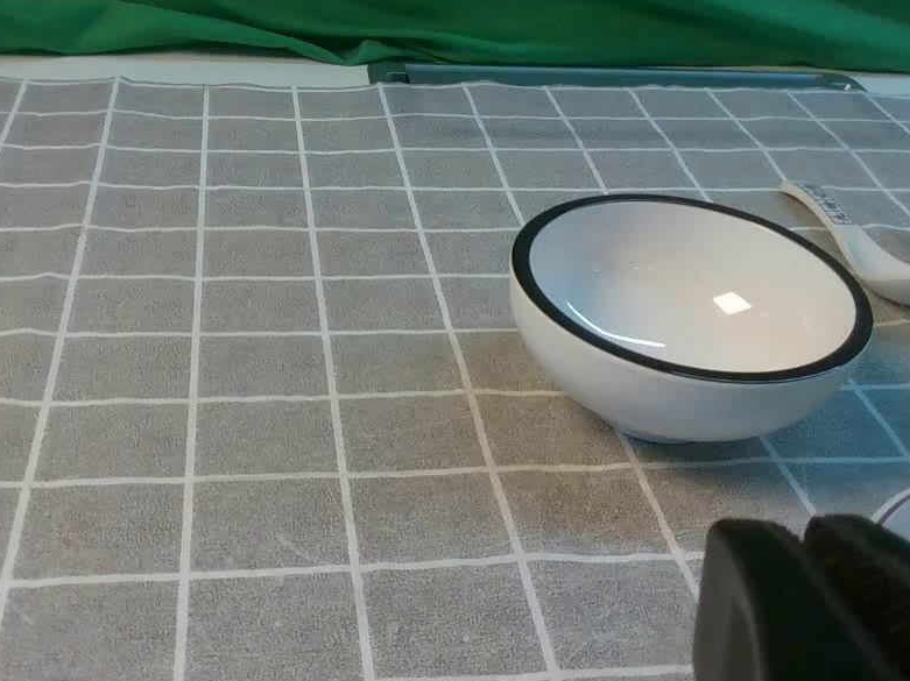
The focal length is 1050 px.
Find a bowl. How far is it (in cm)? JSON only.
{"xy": [696, 320], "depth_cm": 36.7}
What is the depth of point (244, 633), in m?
0.275
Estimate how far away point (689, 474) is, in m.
0.338
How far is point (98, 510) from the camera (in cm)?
30.6
